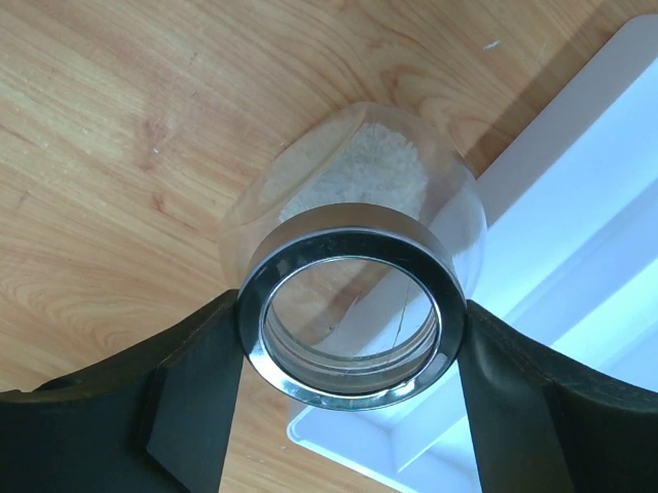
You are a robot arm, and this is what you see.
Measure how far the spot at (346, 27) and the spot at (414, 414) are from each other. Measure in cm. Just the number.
23.2

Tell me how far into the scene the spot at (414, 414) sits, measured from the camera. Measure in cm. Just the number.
28.8

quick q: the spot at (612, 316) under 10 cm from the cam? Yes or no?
No.

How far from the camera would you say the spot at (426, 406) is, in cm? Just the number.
28.3

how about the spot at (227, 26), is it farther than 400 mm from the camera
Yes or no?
No.

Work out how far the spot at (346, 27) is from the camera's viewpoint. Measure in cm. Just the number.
18.8

